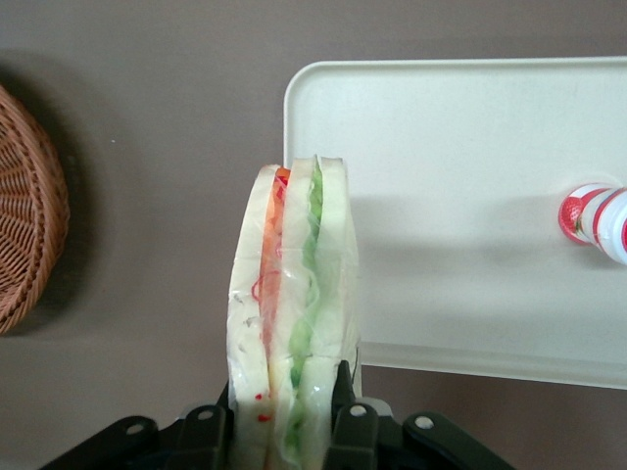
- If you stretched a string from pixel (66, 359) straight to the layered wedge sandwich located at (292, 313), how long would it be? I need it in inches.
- Around 16.2 in.
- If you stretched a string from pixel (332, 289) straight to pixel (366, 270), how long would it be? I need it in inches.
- Around 8.4 in.
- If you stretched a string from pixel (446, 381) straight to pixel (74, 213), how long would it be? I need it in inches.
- Around 15.6 in.
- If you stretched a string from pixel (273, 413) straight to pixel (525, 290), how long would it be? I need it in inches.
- Around 11.1 in.
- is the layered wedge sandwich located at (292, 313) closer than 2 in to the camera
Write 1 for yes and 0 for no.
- 0
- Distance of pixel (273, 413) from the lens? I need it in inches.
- Around 4.5 in.
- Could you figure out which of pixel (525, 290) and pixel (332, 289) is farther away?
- Pixel (525, 290).
